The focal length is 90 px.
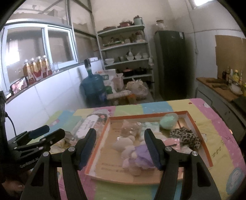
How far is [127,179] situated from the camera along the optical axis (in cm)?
16.9

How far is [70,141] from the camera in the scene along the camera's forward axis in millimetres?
241

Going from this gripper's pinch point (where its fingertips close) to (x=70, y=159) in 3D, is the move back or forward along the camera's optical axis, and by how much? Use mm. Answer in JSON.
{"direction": "back", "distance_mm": 71}

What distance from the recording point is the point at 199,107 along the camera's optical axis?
0.324 meters

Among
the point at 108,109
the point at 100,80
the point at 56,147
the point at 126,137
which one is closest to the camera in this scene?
the point at 126,137

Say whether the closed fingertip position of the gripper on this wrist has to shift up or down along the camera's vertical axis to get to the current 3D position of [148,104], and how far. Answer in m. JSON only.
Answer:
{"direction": "up", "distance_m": 0.040}

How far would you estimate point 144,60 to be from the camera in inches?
73.79

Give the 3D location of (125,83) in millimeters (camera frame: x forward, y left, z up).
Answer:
(1981, -105, 461)

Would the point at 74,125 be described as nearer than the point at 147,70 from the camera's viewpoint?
Yes

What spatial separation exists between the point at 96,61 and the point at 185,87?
1.837 m

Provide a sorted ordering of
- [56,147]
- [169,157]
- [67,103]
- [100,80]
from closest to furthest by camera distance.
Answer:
1. [169,157]
2. [56,147]
3. [67,103]
4. [100,80]

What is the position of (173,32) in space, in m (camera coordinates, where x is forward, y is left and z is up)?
(1.120, -0.931, 1.293)

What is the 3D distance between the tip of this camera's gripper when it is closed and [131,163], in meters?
0.105

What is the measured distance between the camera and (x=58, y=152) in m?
0.263

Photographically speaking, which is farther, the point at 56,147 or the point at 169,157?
the point at 56,147

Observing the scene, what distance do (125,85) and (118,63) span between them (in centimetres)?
54.2

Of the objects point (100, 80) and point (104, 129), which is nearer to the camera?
point (104, 129)

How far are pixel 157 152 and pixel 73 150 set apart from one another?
7.4cm

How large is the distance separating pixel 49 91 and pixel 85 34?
142.4cm

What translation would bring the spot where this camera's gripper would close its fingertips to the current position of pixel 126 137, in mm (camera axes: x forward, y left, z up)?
(125, -13, -53)

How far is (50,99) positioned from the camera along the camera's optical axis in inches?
22.56

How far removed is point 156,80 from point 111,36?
1474mm

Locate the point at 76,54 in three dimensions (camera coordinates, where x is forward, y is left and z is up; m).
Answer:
(1.052, 0.598, 0.690)

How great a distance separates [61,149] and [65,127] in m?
0.093

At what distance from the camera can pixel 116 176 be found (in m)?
0.179

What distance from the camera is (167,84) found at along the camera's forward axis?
5.460ft

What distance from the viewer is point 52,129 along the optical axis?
397 millimetres
